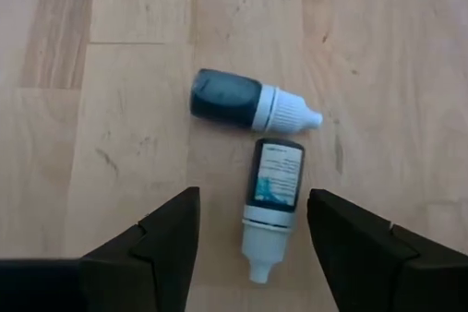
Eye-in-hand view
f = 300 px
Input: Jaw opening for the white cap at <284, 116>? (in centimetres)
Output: Roughly 1.5 centimetres.
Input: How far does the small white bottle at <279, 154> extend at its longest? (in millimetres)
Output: Roughly 51 millimetres.
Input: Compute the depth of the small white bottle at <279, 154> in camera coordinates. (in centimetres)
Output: Roughly 10.3 centimetres.
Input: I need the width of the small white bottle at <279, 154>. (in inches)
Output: Roughly 0.7 inches.
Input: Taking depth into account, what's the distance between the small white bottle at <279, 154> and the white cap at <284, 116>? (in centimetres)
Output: Roughly 1.5 centimetres.
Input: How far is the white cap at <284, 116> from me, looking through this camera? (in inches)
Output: Roughly 4.3 inches.
